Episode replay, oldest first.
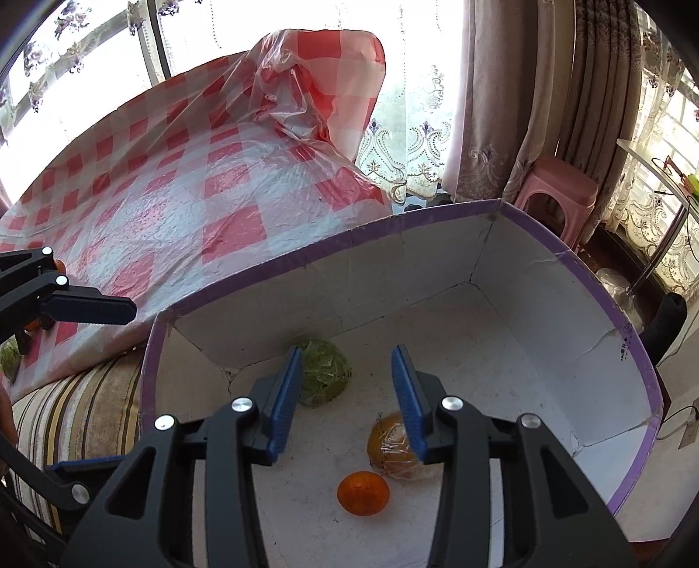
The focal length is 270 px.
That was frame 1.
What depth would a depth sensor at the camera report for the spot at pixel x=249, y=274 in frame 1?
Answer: The spot at pixel x=249, y=274 in frame 1 has a depth from the camera of 17 centimeters.
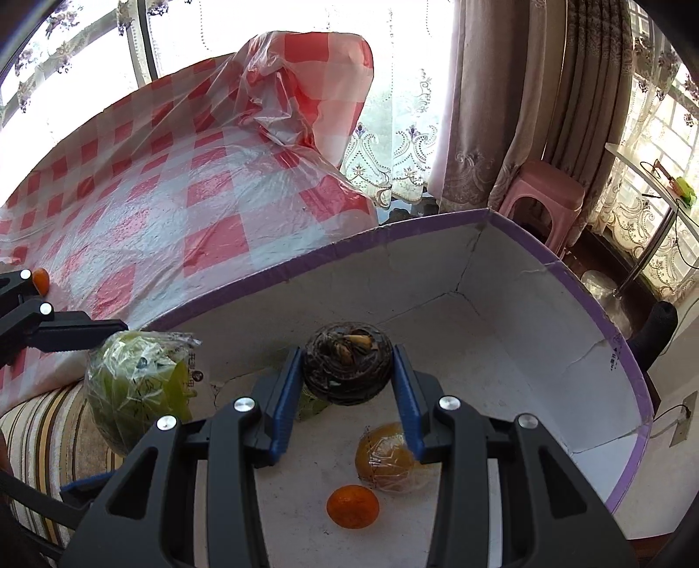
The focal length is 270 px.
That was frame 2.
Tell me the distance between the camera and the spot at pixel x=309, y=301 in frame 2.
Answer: From where the picture was taken, the spot at pixel x=309, y=301 in frame 2 is about 21 centimeters away.
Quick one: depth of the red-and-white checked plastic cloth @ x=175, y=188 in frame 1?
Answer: The red-and-white checked plastic cloth @ x=175, y=188 in frame 1 is at a depth of 29 centimeters.
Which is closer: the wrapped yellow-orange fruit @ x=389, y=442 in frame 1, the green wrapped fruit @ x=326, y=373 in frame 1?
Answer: The wrapped yellow-orange fruit @ x=389, y=442 in frame 1 and the green wrapped fruit @ x=326, y=373 in frame 1 differ in depth, and the closer of them is the wrapped yellow-orange fruit.
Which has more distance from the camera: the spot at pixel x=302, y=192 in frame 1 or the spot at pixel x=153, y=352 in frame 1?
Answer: Seen from the camera, of the spot at pixel x=153, y=352 in frame 1 and the spot at pixel x=302, y=192 in frame 1 the further one is the spot at pixel x=302, y=192 in frame 1.
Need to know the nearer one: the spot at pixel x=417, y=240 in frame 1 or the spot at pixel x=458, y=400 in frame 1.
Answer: Between the spot at pixel x=417, y=240 in frame 1 and the spot at pixel x=458, y=400 in frame 1, the one more in the foreground is the spot at pixel x=458, y=400 in frame 1.
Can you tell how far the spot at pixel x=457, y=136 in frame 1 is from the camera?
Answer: Measured from the camera, the spot at pixel x=457, y=136 in frame 1 is 86 centimeters away.
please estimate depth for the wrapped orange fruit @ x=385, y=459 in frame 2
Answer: The wrapped orange fruit @ x=385, y=459 in frame 2 lies at roughly 17 centimeters from the camera.
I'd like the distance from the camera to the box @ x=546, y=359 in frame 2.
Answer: The distance between the lens and the box @ x=546, y=359 in frame 2 is 19 centimeters.
